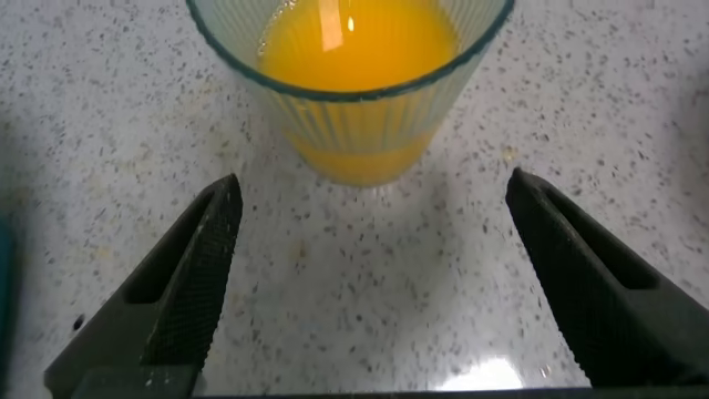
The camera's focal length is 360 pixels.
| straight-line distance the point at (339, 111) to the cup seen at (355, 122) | 0.007 m. |
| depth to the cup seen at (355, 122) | 0.091 m. |
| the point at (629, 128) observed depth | 0.180 m. |
